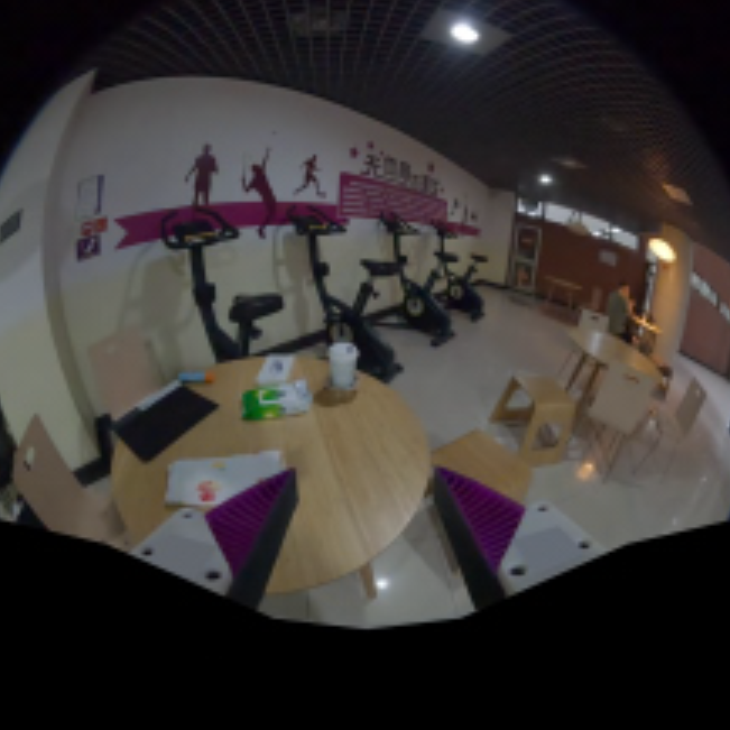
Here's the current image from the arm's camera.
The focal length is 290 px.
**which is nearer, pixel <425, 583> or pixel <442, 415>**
pixel <425, 583>

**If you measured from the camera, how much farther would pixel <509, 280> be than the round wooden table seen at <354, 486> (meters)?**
6.29 metres

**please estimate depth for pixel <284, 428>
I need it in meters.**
0.77 metres

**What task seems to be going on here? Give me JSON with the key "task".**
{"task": "The gripper is held over a table with several items on it, possibly to pick up or tidy something, but the exact task isn't clear"}

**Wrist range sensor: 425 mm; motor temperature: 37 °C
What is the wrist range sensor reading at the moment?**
The wrist range sensor reads 425 mm.

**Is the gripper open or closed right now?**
The gripper is open.

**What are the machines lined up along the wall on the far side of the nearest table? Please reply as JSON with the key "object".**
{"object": "exercise bikes"}

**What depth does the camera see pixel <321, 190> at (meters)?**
2.56 metres

